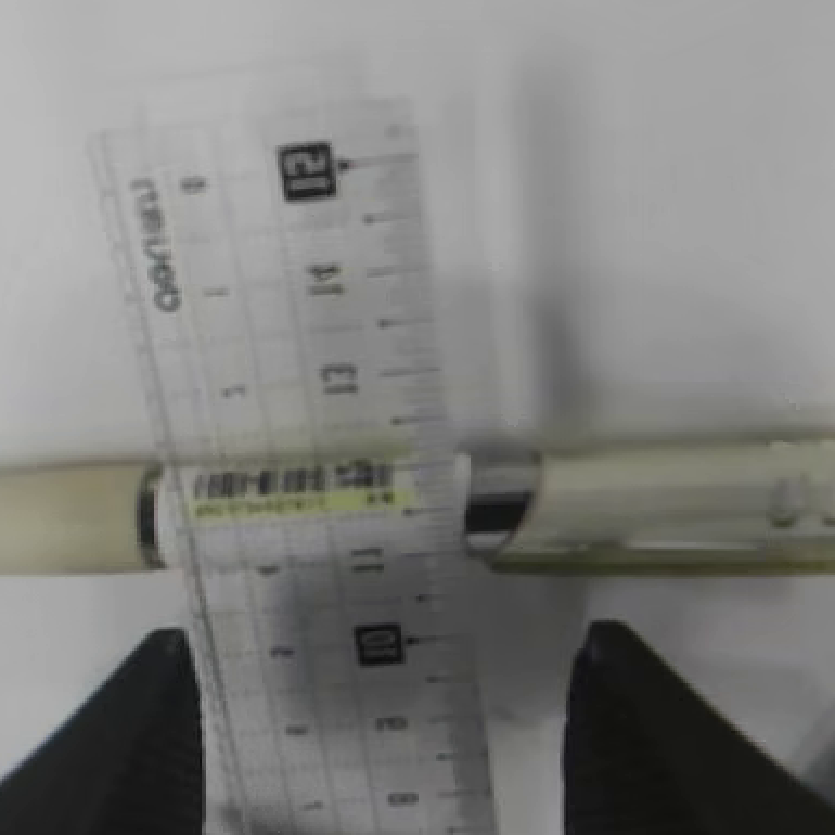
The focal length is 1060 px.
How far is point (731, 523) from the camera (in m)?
0.109
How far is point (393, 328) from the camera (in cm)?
10.2
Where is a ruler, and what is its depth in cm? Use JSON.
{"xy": [265, 235], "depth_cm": 9.9}
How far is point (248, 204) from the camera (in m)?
0.098
